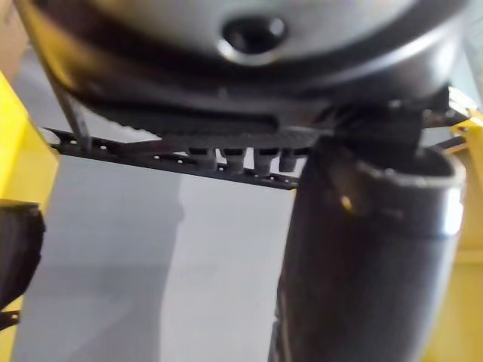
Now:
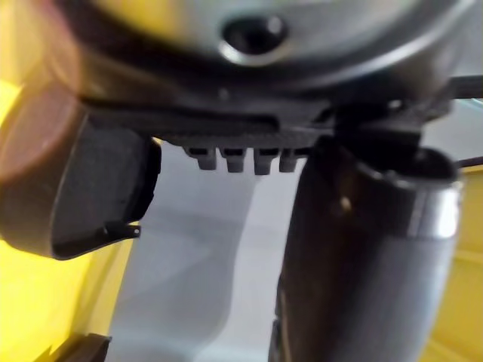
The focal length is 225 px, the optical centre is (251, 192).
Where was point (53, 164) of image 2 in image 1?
out of view
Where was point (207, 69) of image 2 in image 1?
on the gripper
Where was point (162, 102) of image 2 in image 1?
on the gripper
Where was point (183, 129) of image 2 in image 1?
on the gripper
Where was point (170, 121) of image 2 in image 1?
on the gripper
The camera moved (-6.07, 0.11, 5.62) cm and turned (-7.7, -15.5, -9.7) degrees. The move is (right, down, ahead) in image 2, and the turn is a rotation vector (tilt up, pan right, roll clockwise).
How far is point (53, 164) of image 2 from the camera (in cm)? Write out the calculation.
Match in image 1: out of view, so can't triangulate
Depth by eye ≈ 14.0 cm
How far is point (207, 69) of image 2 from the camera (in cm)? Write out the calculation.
Match in image 1: it moves with the camera, so can't triangulate
Depth by eye ≈ 5.2 cm
